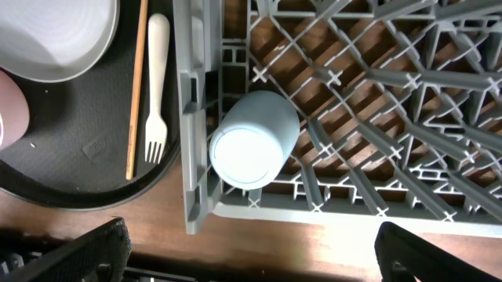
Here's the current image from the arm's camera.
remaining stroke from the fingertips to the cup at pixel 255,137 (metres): 0.09
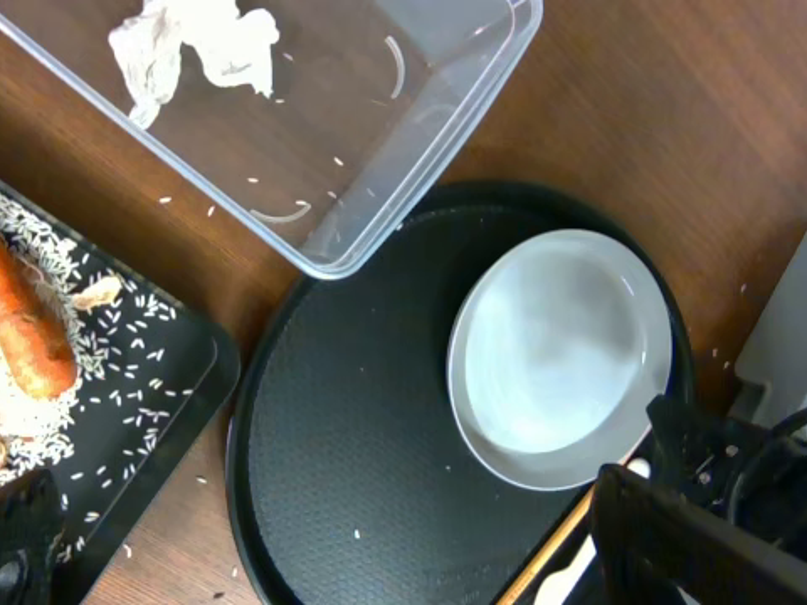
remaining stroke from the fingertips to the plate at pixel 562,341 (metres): 0.28
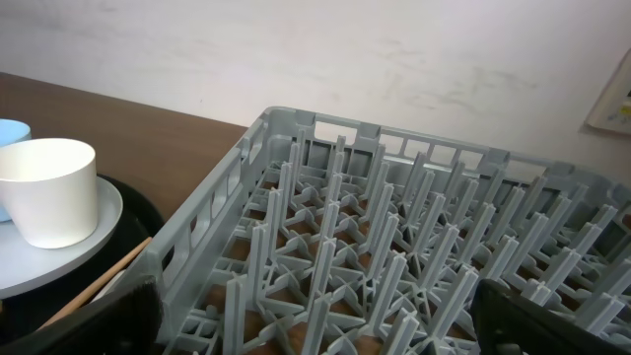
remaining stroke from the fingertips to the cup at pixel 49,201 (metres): 0.15
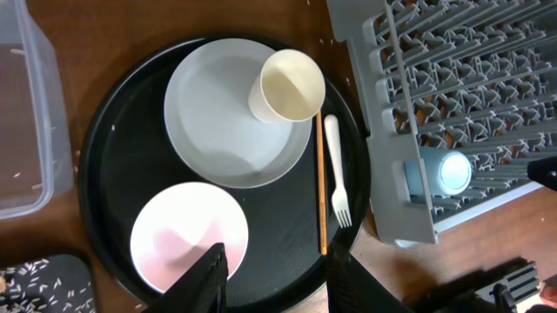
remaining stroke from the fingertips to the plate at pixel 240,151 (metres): 0.26
